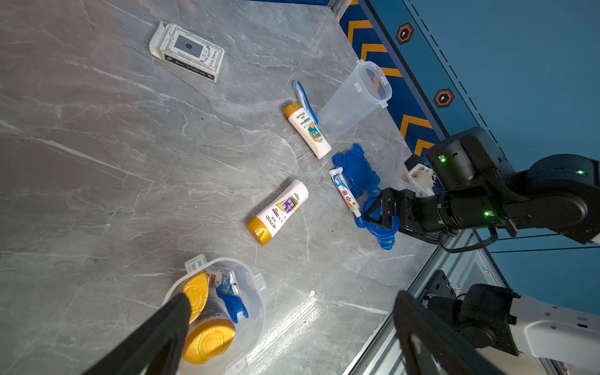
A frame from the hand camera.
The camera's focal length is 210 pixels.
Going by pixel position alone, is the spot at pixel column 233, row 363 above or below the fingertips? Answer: below
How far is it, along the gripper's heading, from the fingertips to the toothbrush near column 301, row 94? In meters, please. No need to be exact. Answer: 0.43 m
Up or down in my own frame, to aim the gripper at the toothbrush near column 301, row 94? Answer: up
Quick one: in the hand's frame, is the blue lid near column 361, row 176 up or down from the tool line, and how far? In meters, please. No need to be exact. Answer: down 0.11 m
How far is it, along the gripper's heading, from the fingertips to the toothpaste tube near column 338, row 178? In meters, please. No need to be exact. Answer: 0.33 m
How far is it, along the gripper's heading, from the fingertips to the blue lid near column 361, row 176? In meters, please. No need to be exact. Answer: 0.36 m
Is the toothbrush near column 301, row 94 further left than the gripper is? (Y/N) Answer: N
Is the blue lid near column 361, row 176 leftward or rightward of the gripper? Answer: right
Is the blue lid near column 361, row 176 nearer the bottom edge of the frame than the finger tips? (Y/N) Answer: N
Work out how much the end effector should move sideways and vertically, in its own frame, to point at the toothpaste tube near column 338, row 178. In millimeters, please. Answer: right 94 mm / down 99 mm
